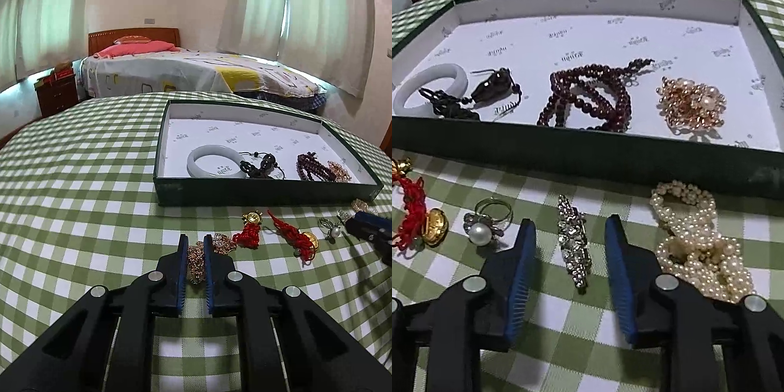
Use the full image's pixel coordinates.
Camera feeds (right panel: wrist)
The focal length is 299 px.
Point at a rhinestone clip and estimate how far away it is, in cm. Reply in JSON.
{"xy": [573, 243], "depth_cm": 12.8}
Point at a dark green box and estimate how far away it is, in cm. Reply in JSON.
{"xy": [578, 155], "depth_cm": 14.1}
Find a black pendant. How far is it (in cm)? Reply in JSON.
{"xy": [485, 87], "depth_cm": 20.5}
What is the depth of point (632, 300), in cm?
7.4
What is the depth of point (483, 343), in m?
0.06
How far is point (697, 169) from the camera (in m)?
0.12
